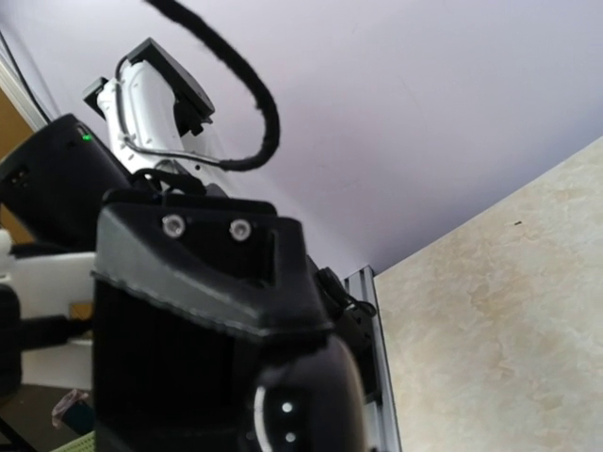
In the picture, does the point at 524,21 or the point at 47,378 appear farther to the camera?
the point at 524,21

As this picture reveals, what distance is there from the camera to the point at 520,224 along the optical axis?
0.61 m

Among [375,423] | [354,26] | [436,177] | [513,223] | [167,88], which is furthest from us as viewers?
[436,177]

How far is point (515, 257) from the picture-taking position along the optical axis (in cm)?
55.5

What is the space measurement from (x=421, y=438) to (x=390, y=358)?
0.462 ft

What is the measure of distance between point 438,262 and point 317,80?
319 mm

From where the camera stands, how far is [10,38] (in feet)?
2.21

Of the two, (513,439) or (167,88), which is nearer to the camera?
(513,439)

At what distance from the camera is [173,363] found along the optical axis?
146mm

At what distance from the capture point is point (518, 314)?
47.4 cm

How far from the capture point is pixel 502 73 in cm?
67.3

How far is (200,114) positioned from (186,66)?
0.23m

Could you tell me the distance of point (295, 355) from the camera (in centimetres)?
8.4

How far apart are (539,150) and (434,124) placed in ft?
0.59

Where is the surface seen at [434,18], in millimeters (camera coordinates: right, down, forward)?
(200, -302, 650)

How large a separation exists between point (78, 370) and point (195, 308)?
84 millimetres

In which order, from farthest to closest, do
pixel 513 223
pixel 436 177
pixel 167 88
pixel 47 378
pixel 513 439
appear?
1. pixel 436 177
2. pixel 513 223
3. pixel 167 88
4. pixel 513 439
5. pixel 47 378

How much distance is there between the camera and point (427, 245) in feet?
2.57

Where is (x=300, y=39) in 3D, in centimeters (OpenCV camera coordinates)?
(0.5, -27.2, 67.3)

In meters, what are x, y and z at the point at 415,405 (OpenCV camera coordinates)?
(0.119, 0.181, 0.461)

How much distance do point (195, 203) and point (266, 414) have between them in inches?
3.93

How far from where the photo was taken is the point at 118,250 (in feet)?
0.40

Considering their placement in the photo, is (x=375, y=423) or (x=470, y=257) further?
(x=470, y=257)
